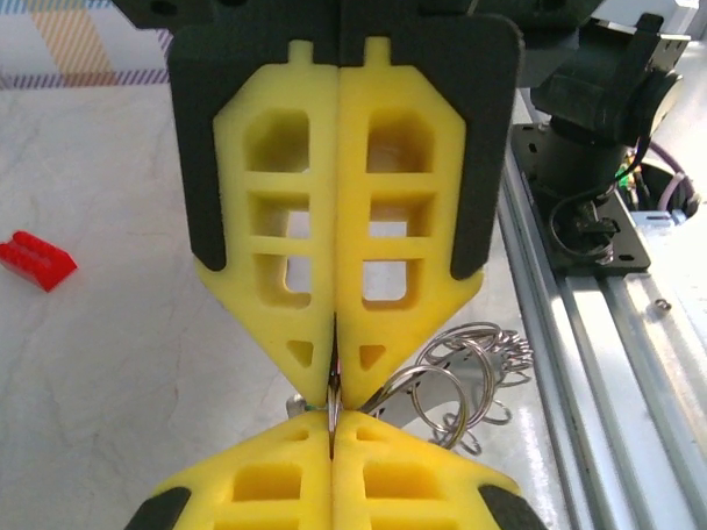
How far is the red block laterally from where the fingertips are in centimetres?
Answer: Left 23.6 cm.
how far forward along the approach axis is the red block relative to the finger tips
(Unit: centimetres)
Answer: Approximately 26.7 cm.
